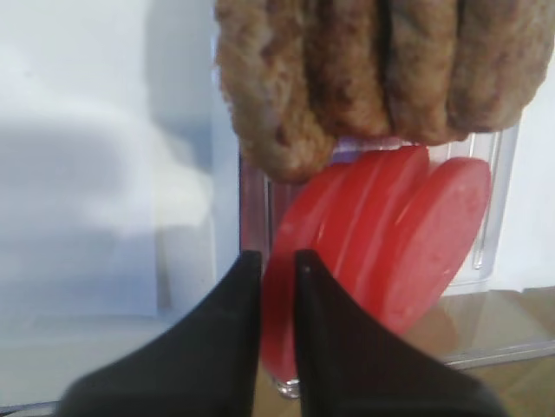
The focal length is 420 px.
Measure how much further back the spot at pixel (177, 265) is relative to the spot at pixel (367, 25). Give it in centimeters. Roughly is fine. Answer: I'd say 8 cm.
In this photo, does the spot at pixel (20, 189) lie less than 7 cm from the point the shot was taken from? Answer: No.
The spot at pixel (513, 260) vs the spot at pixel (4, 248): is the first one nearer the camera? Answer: No.
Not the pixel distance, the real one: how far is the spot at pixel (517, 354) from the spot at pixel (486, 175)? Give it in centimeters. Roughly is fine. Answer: Roughly 8 cm in a straight line.
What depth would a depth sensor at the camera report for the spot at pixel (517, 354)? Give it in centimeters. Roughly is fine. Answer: 18 cm from the camera.
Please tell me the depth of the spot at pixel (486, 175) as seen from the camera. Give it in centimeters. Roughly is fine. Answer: Roughly 17 cm.
